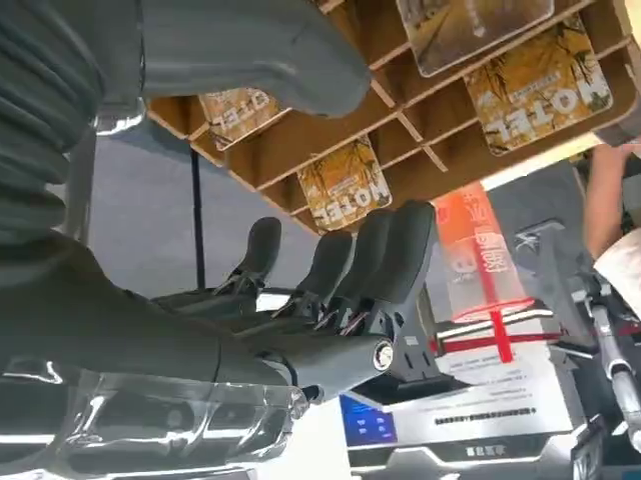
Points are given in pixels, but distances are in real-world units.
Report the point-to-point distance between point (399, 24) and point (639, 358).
211 cm
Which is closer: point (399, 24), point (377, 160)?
Point (399, 24)
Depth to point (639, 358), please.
172 cm
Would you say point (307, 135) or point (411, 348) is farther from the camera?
Point (411, 348)
